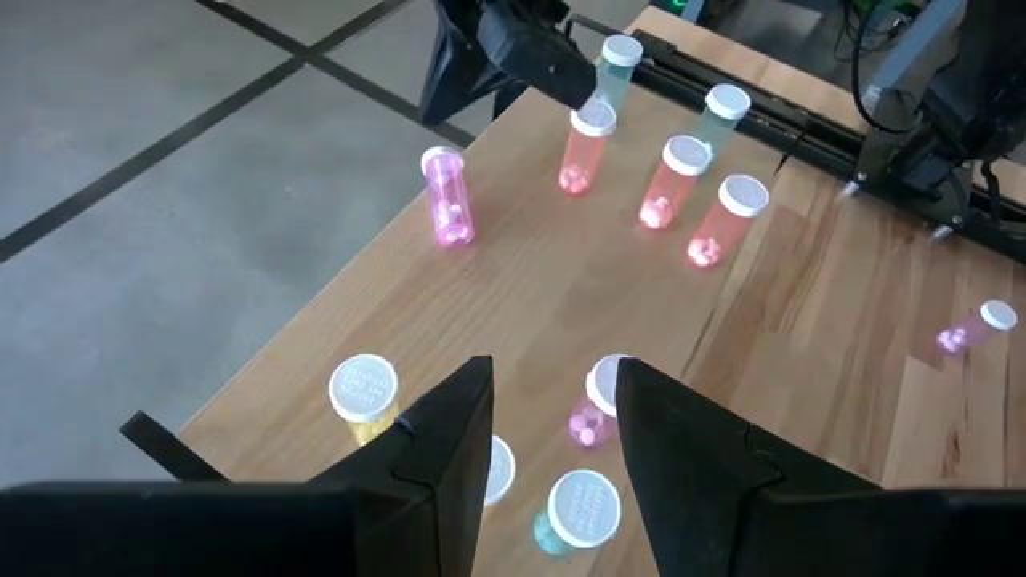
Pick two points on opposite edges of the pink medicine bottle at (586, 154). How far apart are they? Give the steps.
Real size ~ 6.2 cm
Edges: (579, 192), (597, 100)
Apparent size = sqrt((597 - 579)**2 + (192 - 100)**2) = 94 px
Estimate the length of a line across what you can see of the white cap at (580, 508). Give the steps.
Real size ~ 1.9 cm
Edges: (547, 508), (621, 508)
Apparent size = 621 - 547 = 74 px
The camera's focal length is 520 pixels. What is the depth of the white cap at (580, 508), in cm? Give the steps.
Distance from the camera = focal length * real size / apparent size = 520 * 1.9 / 74 = 13.4 cm
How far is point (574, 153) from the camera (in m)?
0.327
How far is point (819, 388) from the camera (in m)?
0.464
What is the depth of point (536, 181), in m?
0.355
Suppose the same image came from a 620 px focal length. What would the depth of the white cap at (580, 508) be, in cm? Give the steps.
Distance from the camera = focal length * real size / apparent size = 620 * 1.9 / 74 = 15.9 cm
